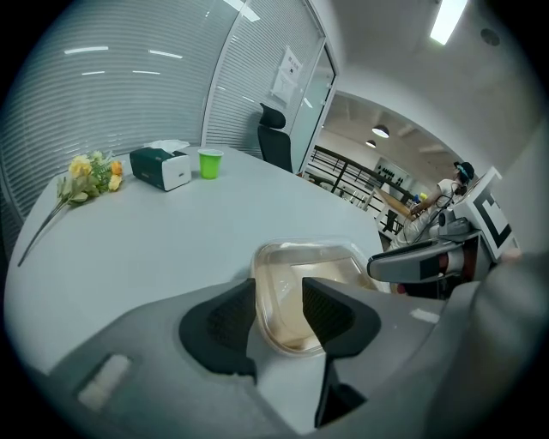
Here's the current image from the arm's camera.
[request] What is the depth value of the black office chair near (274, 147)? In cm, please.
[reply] 92.0
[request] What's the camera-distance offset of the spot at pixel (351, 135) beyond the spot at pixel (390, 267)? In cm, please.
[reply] 303.2
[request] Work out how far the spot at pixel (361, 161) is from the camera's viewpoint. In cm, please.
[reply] 342.4
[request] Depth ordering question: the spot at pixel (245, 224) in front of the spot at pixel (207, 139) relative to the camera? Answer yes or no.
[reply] Yes.
